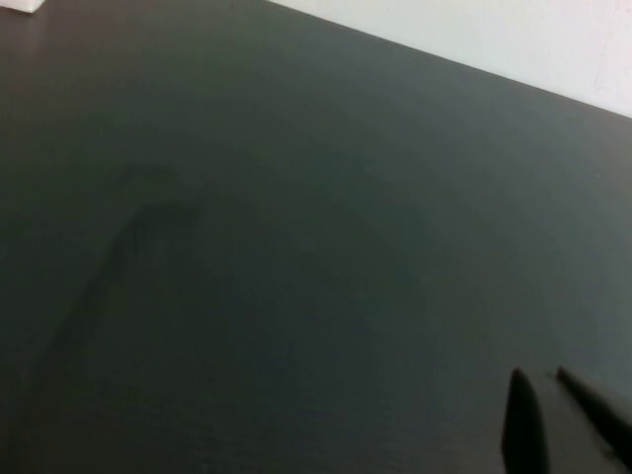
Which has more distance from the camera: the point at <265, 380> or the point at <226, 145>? point at <226, 145>
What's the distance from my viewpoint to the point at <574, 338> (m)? 0.251
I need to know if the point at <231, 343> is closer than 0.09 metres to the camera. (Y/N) N
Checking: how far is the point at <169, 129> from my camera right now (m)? 0.274
